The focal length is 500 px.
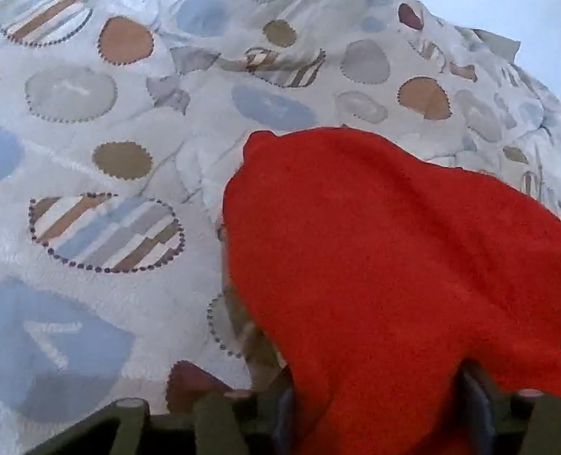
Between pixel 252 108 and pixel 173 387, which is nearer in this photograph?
pixel 173 387

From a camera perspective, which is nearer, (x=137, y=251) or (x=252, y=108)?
(x=137, y=251)

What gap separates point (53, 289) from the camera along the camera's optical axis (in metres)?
0.197

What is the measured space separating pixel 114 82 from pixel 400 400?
311mm

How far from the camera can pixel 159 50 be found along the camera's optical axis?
391 mm

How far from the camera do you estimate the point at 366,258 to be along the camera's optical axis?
158 millimetres

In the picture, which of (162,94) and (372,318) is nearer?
(372,318)

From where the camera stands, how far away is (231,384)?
0.189 m

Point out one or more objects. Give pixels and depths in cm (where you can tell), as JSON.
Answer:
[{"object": "quilted bedspread", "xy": [44, 166], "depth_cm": 26.0}, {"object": "red garment", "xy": [412, 260]}]

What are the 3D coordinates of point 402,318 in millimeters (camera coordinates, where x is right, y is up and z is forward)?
(35, -26, 137)

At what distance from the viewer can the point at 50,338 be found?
17.9cm

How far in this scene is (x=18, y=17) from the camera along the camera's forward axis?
32.5 centimetres

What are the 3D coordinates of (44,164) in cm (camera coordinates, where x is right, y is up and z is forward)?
(-13.8, 3.7, 26.1)

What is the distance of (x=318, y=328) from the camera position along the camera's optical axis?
143 mm

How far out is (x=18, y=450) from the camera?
144mm

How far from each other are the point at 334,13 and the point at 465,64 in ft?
0.636

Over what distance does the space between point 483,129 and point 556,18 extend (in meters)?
1.110

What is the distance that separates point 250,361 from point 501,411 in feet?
0.403
